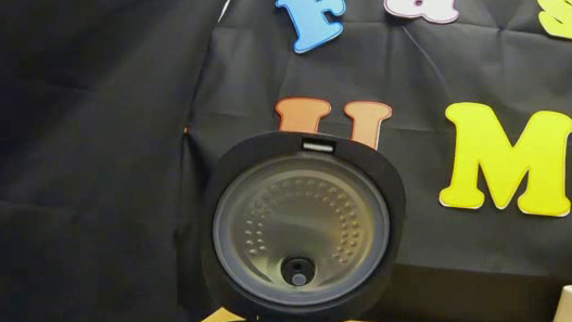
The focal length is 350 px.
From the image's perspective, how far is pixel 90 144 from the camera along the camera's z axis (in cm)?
83.5

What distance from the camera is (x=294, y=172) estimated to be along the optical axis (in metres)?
0.37

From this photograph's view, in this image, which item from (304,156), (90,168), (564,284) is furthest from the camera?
(90,168)

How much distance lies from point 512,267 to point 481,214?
0.572 feet

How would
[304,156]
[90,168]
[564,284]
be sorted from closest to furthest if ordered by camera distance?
[304,156] → [564,284] → [90,168]

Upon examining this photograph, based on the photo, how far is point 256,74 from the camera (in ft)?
3.52

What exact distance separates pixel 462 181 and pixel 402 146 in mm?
182

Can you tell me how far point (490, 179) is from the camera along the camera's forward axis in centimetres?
72.9

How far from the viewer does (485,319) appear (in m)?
0.67

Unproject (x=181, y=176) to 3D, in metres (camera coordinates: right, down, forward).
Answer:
(-0.331, 0.047, 1.064)

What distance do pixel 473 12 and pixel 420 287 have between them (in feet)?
2.93

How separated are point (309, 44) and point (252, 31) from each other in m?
0.23

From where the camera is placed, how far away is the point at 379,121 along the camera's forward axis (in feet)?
2.87

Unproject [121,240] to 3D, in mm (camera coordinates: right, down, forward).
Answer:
(-481, 238, 893)

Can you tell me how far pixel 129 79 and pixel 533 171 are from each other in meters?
1.11

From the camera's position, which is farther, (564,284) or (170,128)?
(170,128)

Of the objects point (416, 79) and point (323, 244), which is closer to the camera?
point (323, 244)

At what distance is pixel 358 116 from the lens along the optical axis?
0.90m

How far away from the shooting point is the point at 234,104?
3.375 ft

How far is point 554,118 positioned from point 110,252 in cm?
125.5

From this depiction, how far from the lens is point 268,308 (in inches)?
15.04

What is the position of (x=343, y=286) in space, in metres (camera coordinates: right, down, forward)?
(0.067, 0.172, 0.387)

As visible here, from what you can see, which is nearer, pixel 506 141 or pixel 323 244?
pixel 323 244
